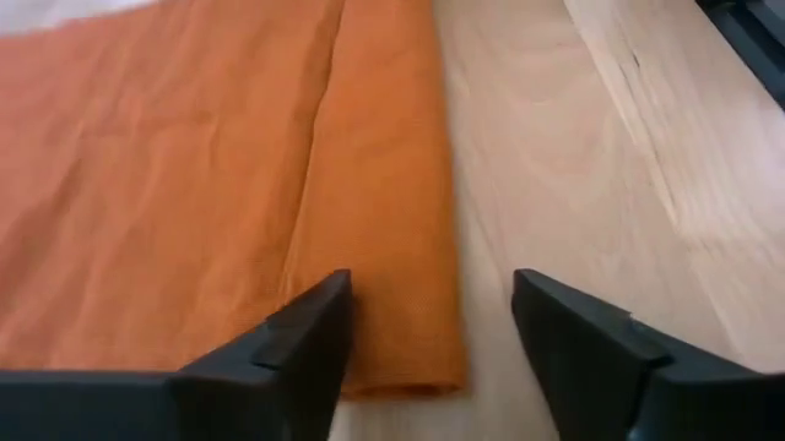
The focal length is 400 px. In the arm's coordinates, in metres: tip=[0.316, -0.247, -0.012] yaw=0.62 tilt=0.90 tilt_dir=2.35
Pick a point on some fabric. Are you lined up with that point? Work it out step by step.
Fabric: at (225, 148)
Going straight down, the gripper lands at: (432, 293)
Error right in the image ≈ -0.078 m
Error up in the image ≈ 0.064 m
Image right, in the arm's axes = (cos(yaw), sin(yaw)) = (cos(0.62), sin(0.62)) = (0.814, 0.581)
Image up, in the arm's axes = (-sin(yaw), cos(yaw)) = (-0.581, 0.814)
Move = error right × image right + error up × image up = -0.078 × (0.814, 0.581) + 0.064 × (-0.581, 0.814) = (-0.101, 0.007) m
Target = tip + move = (0.316, -0.247) + (-0.101, 0.007) = (0.215, -0.240) m
Distance to move = √((-0.101)² + 0.007²) = 0.101 m
Lined up (within 0.02 m)? 0.101 ≥ 0.02, so no
